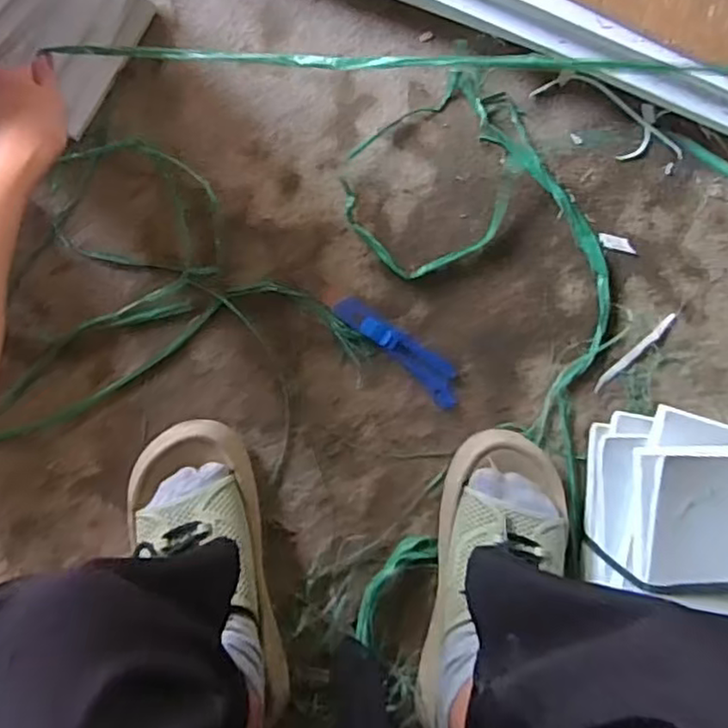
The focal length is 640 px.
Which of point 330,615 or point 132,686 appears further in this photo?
point 330,615

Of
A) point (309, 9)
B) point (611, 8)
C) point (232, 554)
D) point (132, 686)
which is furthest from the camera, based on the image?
point (309, 9)

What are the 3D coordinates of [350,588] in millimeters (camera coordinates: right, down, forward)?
(-14, 180, 612)

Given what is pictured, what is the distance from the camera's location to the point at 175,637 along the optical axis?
0.947 ft

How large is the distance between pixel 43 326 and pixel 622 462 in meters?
0.51

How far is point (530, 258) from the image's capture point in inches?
23.74

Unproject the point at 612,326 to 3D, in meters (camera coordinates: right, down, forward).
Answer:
(0.228, -0.042, 0.610)

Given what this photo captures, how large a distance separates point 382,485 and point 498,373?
0.475ft

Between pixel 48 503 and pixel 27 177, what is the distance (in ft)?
1.07

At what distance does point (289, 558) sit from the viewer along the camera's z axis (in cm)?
60.1

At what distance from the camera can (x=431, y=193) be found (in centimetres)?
59.6

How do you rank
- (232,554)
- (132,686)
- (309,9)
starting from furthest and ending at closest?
(309,9)
(232,554)
(132,686)

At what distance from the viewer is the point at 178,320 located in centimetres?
58.6

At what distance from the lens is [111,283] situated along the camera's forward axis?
0.58 m

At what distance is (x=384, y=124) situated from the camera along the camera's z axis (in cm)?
59.0

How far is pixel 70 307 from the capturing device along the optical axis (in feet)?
1.91

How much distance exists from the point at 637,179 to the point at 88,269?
0.53 meters

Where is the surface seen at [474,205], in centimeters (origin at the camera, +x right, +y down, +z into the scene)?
(10.3, -15.5, 59.4)

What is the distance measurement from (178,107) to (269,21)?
0.13m

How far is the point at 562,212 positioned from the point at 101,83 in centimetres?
45.1

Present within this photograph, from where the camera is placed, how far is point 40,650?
22.5cm

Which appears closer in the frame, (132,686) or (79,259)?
(132,686)

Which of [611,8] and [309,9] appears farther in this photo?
[309,9]
